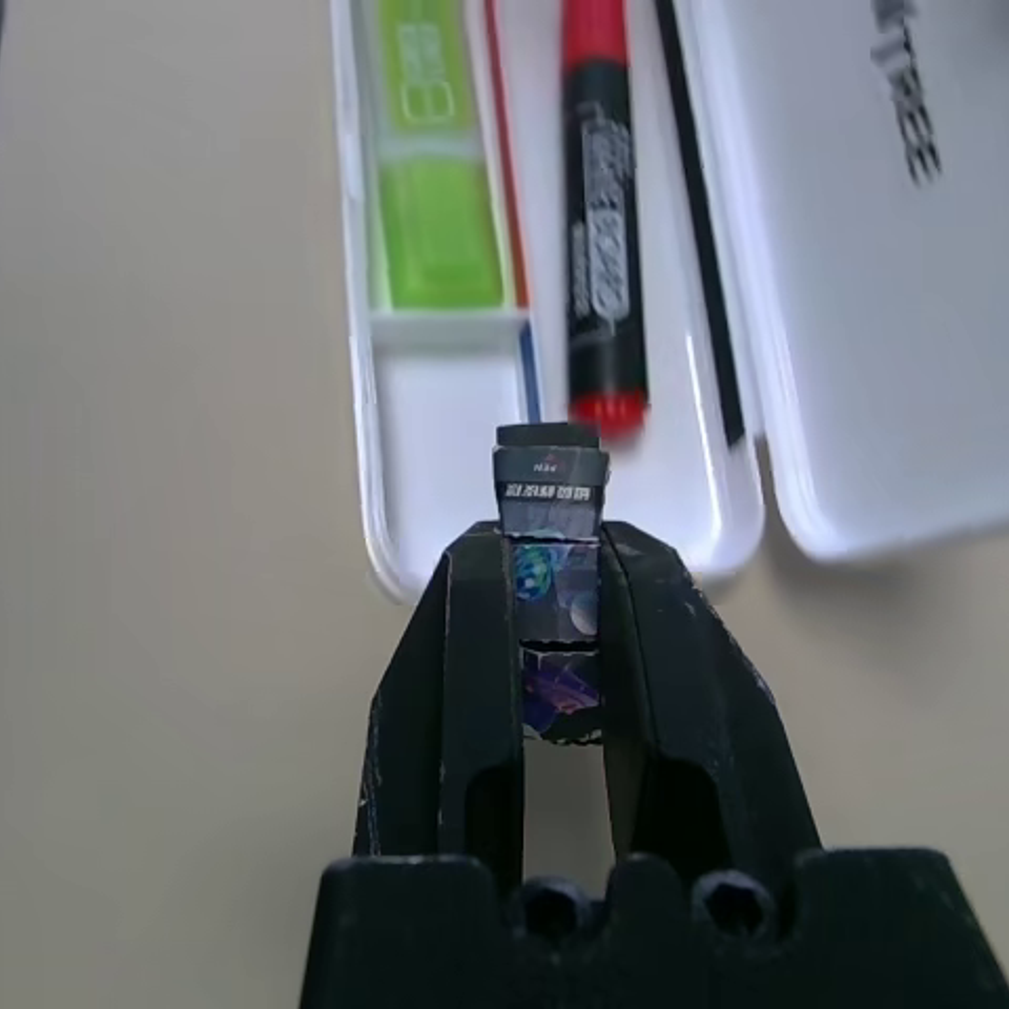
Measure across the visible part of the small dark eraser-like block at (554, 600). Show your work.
True size ≈ 1.4 cm
Opposite edges: (554, 543), (554, 644)
Apparent size = 644 - 543 = 101 px
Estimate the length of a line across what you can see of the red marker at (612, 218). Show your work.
True size ≈ 1.6 cm
Opposite edges: (569, 220), (636, 217)
Apparent size = √((636 - 569)² + (220 - 217)²) = 67 px
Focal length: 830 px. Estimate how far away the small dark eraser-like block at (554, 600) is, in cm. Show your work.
Depth = focal length × true size / apparent size = 830 × 1.4 / 101 = 11.5 cm
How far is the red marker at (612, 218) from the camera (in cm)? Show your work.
Depth = focal length × true size / apparent size = 830 × 1.6 / 67 = 19.8 cm
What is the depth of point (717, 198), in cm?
19.9
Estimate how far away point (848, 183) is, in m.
0.172
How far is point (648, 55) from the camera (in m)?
0.216
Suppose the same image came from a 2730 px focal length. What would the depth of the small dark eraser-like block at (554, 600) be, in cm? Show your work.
Depth = focal length × true size / apparent size = 2730 × 1.4 / 101 = 37.8 cm
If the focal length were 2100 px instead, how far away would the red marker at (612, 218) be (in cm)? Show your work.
Depth = focal length × true size / apparent size = 2100 × 1.6 / 67 = 50.1 cm
